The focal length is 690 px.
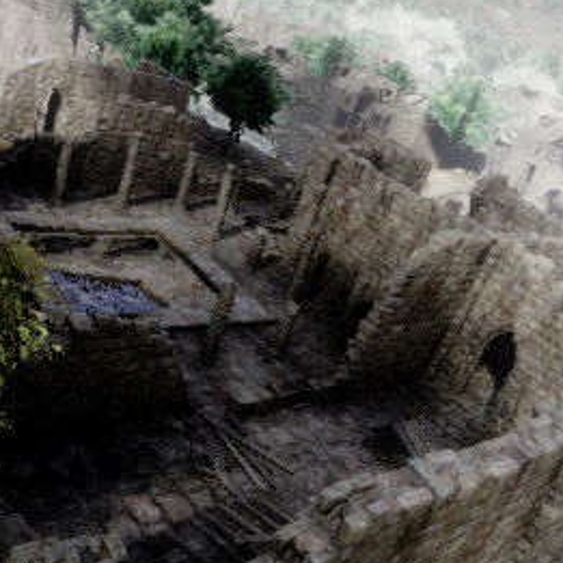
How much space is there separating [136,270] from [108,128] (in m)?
9.90

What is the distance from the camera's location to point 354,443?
77.6 ft

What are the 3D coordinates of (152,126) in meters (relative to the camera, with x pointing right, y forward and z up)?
(-6.88, 38.54, 8.33)

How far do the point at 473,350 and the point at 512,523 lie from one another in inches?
571

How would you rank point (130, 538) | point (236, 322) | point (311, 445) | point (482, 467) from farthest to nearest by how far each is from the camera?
1. point (236, 322)
2. point (311, 445)
3. point (130, 538)
4. point (482, 467)

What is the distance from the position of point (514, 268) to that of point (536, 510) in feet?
45.1

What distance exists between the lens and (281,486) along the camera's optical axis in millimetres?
20340

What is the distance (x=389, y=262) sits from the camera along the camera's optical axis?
3133cm

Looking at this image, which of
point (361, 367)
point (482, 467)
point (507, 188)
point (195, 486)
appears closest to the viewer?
point (482, 467)

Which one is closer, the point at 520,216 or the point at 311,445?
the point at 311,445

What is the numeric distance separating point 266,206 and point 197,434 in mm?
26291

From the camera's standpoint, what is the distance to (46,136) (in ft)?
116

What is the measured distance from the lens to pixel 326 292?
34374mm

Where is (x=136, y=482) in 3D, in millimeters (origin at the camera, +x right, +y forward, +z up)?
(-3863, 18753, -5475)

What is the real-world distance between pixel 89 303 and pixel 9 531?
14.1 metres

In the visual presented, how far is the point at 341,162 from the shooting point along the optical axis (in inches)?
1313

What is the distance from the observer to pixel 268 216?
4156cm

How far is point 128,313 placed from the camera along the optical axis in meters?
18.6

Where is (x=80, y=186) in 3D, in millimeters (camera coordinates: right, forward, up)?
(-10449, 37575, 4906)

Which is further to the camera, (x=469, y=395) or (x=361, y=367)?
(x=469, y=395)

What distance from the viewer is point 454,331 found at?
2824 centimetres

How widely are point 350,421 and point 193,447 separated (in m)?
6.92

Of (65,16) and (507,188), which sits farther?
(65,16)
